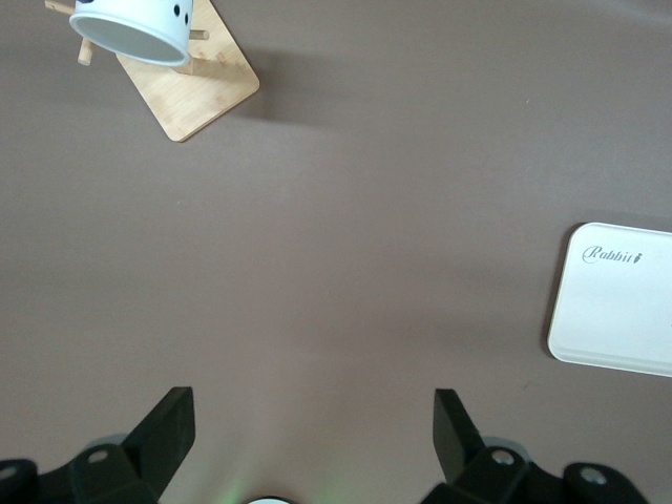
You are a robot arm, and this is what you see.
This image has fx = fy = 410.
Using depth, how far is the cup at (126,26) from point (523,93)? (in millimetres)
Approximately 516 millimetres
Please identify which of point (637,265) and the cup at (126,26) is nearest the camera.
The cup at (126,26)
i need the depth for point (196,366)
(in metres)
Approximately 0.671 metres
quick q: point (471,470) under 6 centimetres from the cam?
Nope
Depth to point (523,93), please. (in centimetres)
Approximately 59.2 centimetres
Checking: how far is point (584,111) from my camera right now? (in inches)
Approximately 23.3 inches
